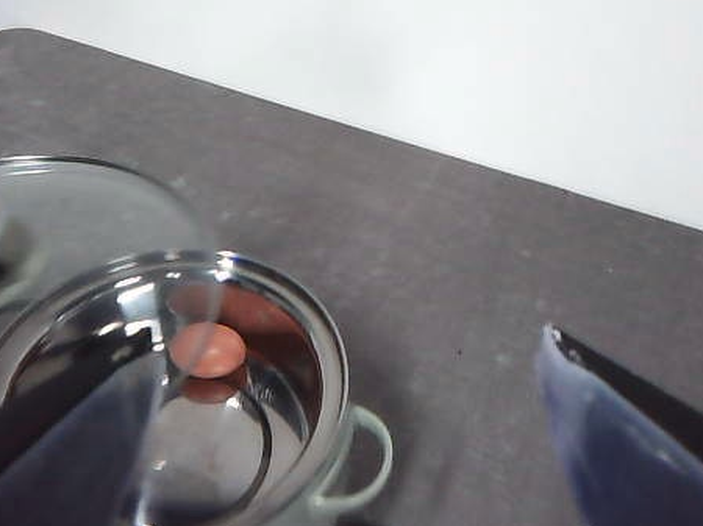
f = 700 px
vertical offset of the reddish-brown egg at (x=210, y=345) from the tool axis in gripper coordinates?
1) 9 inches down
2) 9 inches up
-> 1)
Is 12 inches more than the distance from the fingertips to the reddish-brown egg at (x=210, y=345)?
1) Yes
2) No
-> 2)
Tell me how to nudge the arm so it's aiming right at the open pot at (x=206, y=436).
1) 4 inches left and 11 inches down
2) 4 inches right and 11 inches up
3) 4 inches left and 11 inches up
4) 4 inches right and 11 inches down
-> 1)
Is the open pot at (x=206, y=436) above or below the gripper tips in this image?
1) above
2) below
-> 2)
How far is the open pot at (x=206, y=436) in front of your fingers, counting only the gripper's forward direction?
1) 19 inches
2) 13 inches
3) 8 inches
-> 2)
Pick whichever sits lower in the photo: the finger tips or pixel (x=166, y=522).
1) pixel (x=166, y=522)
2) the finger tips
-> 1)
